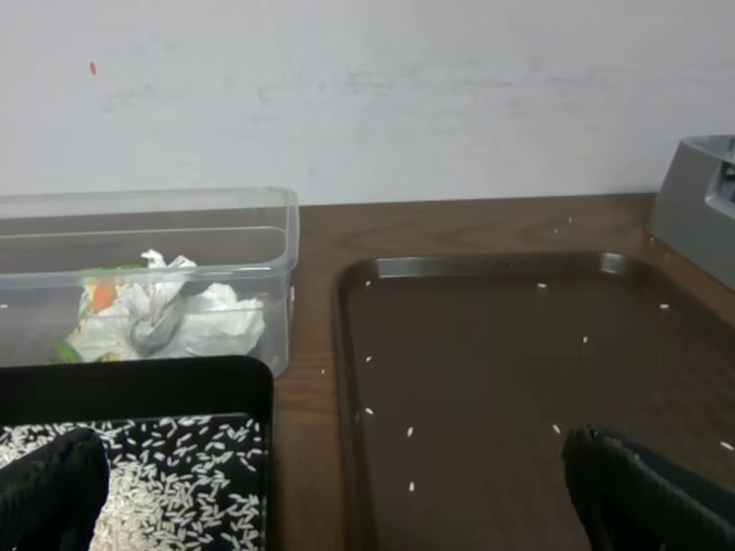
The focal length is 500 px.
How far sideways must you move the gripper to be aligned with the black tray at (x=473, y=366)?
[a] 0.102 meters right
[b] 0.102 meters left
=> a
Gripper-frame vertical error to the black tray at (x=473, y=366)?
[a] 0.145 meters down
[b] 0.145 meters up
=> a
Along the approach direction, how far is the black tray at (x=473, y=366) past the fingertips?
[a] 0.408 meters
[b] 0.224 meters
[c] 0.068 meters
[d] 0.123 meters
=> b
